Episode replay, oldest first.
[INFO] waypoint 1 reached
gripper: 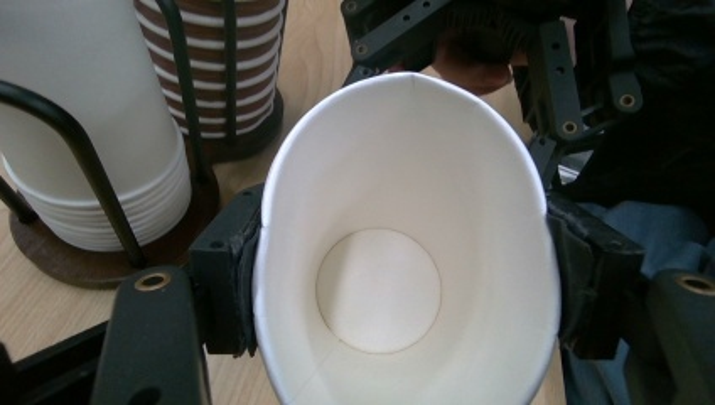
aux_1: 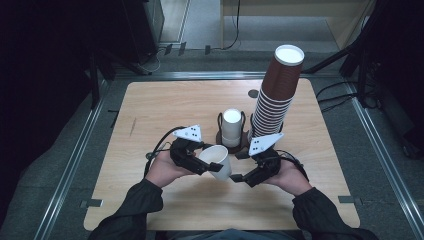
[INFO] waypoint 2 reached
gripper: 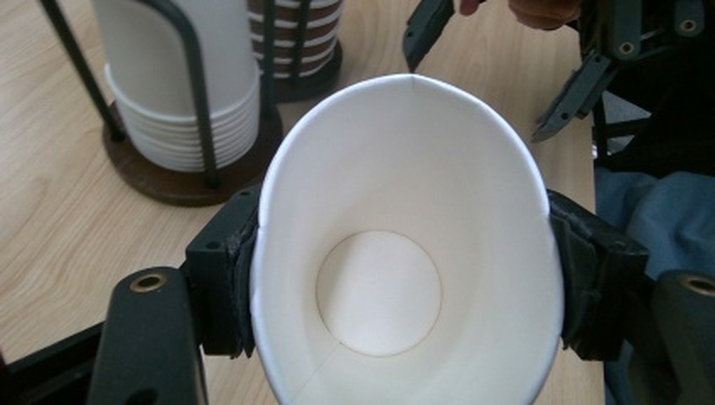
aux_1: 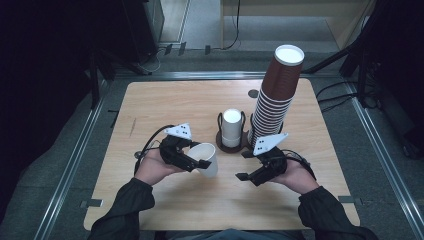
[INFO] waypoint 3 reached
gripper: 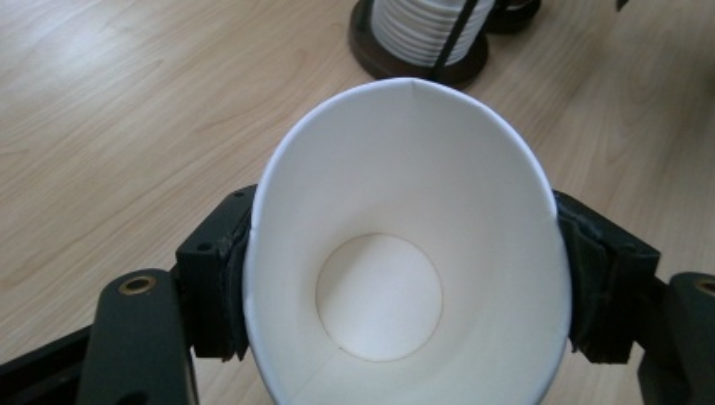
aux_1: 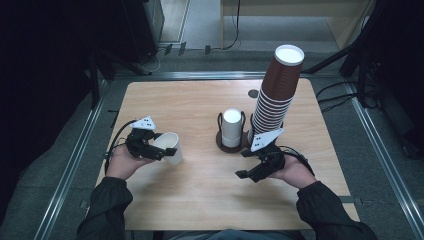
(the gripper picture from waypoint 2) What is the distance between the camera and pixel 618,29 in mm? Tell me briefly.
Estimated at 152 mm.
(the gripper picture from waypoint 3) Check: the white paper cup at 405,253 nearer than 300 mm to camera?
Yes.
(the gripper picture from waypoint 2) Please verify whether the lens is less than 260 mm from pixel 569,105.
Yes.
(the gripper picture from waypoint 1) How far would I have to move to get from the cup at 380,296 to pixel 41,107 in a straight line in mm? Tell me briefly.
Roughly 122 mm in a straight line.
